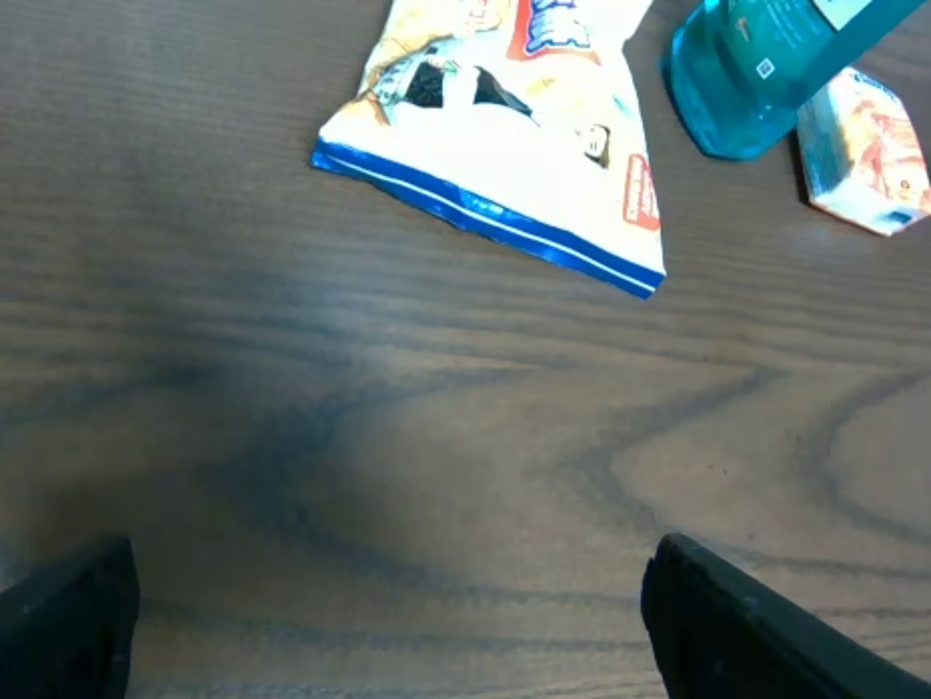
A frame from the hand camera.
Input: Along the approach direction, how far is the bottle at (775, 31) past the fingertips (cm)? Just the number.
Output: 21.5
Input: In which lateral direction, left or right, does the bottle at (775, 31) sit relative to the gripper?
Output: right
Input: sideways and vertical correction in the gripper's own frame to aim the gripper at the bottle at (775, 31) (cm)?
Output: right: 15.6 / up: 7.0
